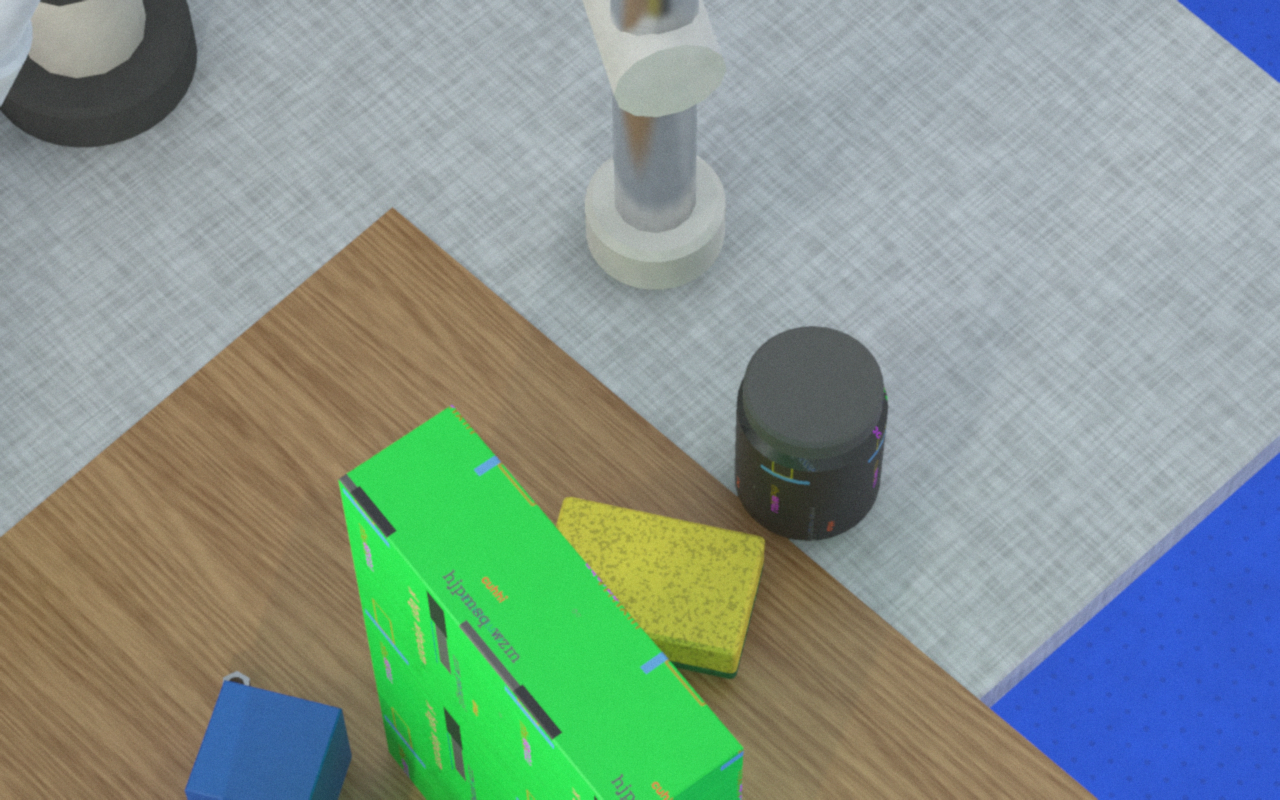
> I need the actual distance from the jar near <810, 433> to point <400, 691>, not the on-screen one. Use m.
0.23
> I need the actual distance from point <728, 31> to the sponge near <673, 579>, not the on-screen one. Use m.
0.35
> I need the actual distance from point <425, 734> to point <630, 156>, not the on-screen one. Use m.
0.32
